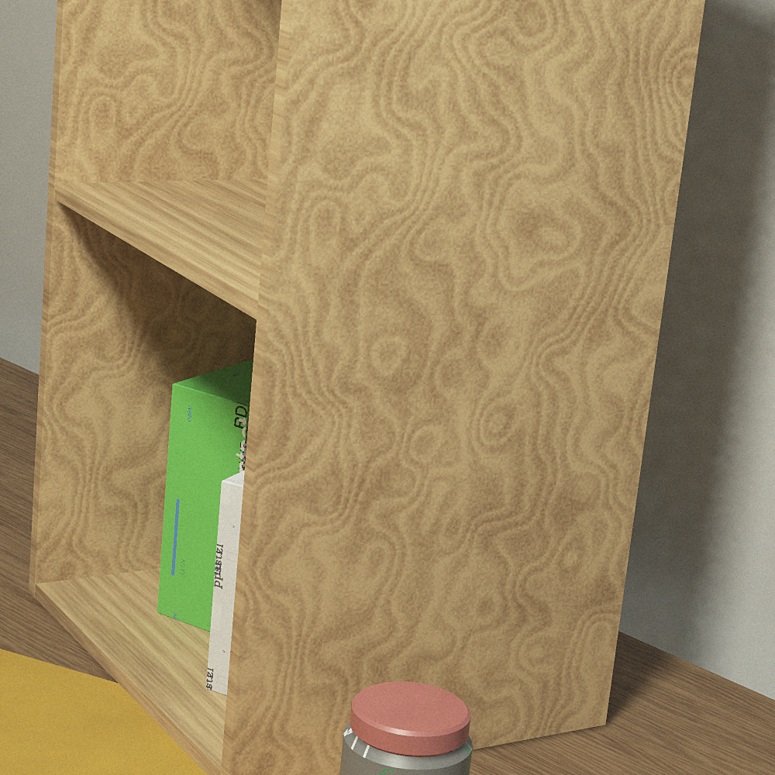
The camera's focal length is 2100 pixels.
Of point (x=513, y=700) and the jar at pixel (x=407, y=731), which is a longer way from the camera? point (x=513, y=700)
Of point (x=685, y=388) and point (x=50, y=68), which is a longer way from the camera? point (x=50, y=68)
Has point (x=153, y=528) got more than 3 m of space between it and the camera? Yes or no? No.
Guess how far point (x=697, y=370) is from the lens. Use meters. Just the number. 1.58
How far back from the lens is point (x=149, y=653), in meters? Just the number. 1.42
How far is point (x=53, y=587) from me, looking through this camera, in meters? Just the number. 1.51
